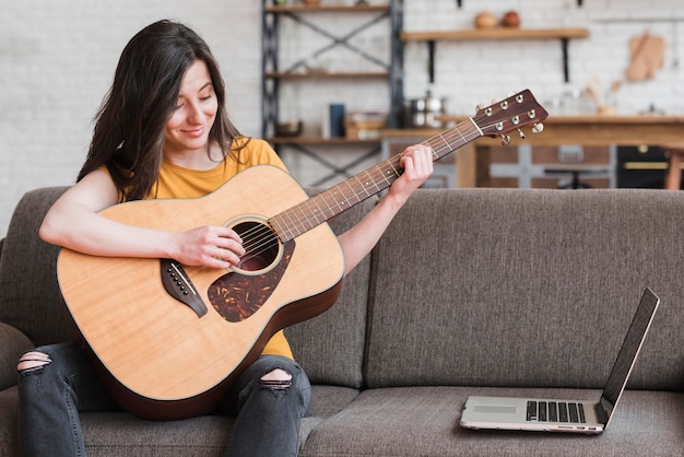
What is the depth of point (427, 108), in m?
6.30
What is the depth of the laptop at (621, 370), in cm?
176.1
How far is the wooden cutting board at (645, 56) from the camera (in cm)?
634.0
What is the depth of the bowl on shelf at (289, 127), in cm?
663.3
